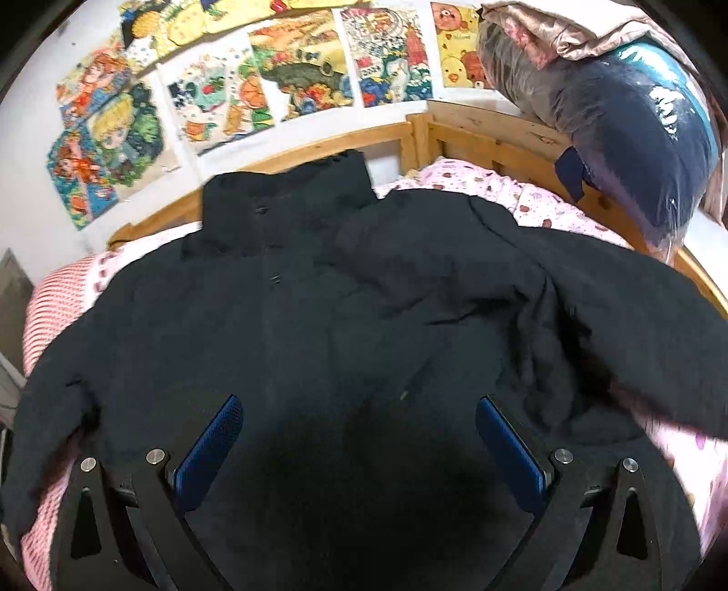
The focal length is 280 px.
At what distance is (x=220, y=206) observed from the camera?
11.57 inches

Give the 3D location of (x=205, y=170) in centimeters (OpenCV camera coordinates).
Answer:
(-47.8, -45.0, 68.6)

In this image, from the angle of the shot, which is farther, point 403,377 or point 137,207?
point 137,207

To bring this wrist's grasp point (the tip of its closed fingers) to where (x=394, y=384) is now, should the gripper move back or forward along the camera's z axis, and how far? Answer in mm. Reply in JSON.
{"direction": "forward", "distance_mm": 53}

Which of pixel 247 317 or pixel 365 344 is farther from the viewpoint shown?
pixel 247 317

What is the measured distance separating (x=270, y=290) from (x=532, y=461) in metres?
0.268

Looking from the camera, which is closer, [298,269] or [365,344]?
[365,344]

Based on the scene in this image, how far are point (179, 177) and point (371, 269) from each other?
815 millimetres

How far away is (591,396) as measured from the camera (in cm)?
13.8

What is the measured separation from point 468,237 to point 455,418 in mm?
145

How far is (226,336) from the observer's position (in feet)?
0.790

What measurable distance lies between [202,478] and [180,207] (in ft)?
2.890

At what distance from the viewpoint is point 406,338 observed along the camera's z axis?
203mm

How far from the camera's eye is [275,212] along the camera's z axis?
30.6cm

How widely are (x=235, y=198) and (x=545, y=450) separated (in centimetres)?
36.3

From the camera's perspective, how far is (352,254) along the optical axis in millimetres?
263

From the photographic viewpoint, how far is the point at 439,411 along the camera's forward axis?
6.34 inches

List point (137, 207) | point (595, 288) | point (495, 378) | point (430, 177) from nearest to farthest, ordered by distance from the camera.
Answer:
point (595, 288) < point (495, 378) < point (430, 177) < point (137, 207)

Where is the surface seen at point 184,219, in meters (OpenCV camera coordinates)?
(-0.550, -0.300, 0.712)

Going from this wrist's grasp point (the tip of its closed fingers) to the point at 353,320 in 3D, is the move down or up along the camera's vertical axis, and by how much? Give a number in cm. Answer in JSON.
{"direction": "up", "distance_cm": 3.0}

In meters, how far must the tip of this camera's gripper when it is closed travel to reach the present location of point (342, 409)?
0.063

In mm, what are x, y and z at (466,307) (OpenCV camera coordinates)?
(76, -5, 189)

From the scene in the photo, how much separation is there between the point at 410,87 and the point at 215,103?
0.612 meters

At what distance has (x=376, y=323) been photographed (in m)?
0.221

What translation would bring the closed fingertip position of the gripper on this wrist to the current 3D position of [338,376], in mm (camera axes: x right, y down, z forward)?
(-16, 10, 73)

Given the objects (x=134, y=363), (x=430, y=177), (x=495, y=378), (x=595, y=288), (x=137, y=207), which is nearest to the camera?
(x=595, y=288)

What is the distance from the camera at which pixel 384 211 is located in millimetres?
273
